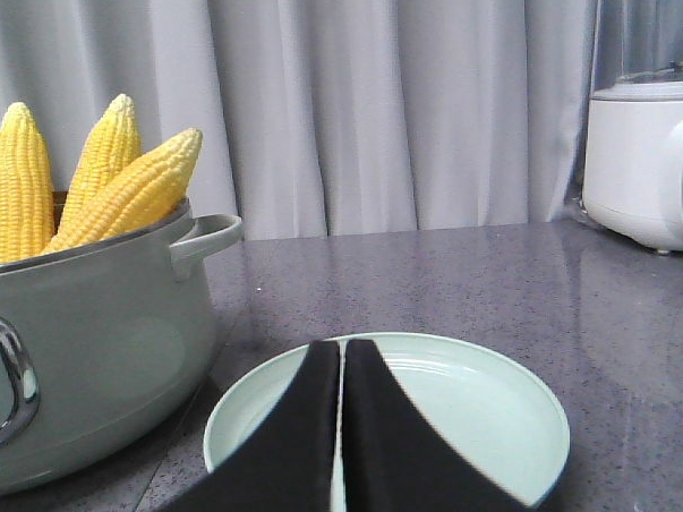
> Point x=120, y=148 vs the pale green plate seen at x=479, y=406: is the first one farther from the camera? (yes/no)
Yes.
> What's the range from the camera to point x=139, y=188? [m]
0.355 metres.
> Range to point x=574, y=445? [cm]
32.5 centimetres.
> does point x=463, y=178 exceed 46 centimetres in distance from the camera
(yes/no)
Yes.
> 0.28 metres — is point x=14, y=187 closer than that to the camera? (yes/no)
No.
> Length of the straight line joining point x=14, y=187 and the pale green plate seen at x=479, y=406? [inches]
14.4 inches.
